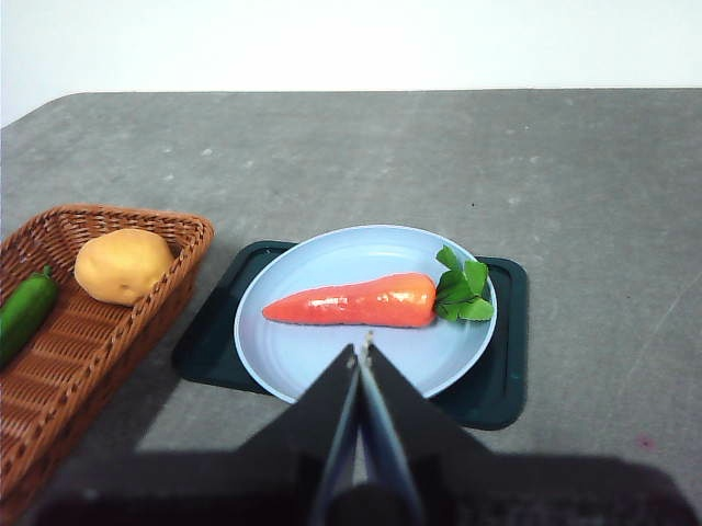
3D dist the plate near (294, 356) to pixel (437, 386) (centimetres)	11.4
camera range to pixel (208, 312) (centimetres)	42.9
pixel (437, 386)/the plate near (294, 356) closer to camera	pixel (437, 386)
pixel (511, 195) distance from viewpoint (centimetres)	51.4
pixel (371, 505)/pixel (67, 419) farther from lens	pixel (67, 419)
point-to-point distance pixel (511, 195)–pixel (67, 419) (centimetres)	43.0
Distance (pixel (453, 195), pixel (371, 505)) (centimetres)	47.4
